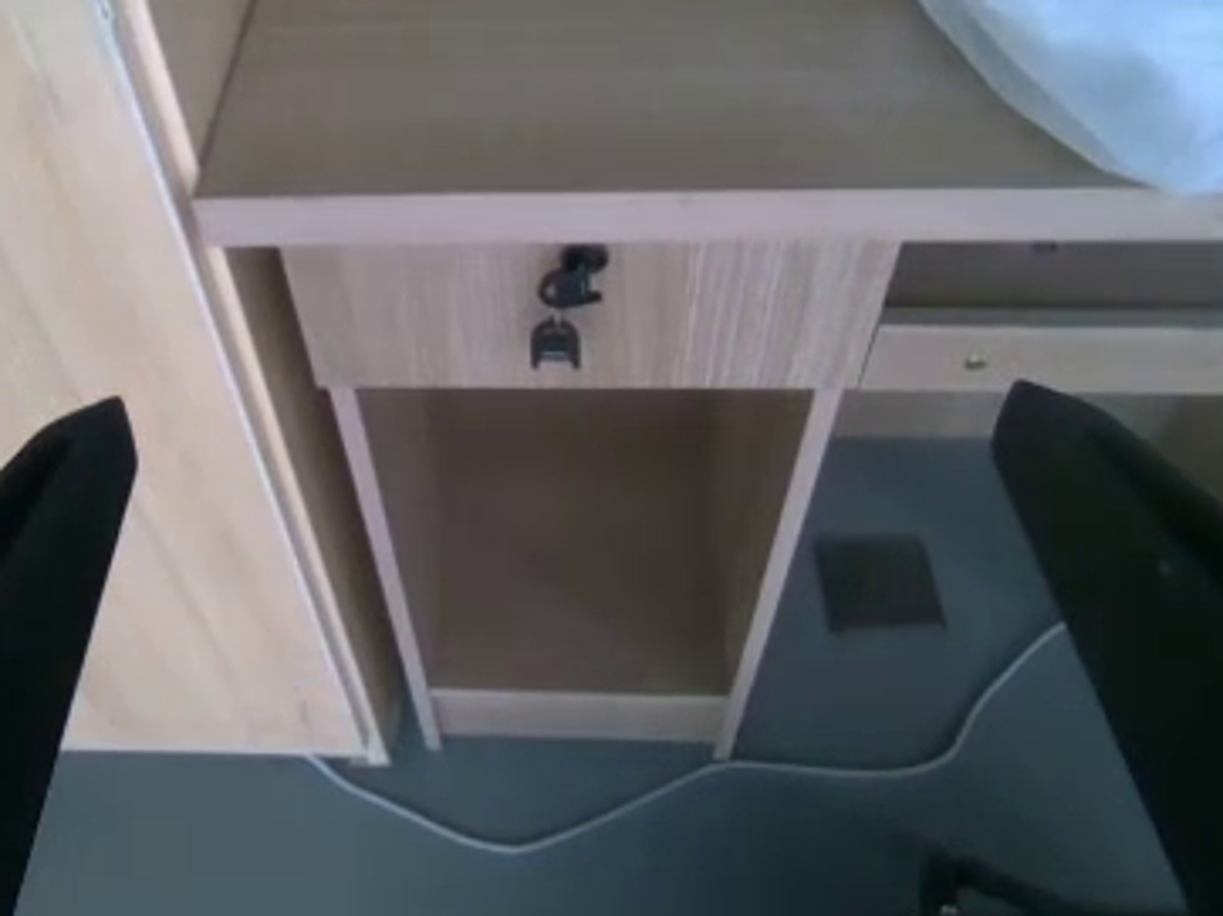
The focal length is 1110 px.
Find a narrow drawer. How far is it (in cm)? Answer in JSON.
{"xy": [738, 316], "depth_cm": 56.5}
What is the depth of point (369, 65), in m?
0.56
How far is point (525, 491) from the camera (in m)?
1.10
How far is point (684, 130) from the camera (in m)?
0.53
